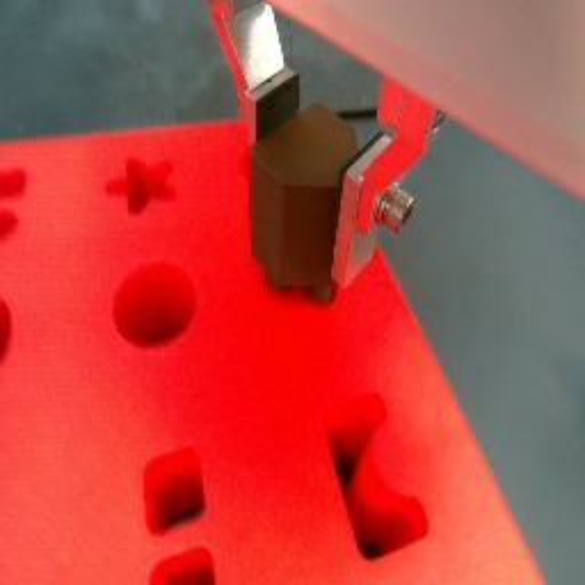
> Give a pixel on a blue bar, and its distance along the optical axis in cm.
This photo doesn't show any blue bar.
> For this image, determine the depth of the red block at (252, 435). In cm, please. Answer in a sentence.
I'd estimate 13.0 cm.
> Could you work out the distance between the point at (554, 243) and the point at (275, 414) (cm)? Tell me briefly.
Just about 27.2 cm.
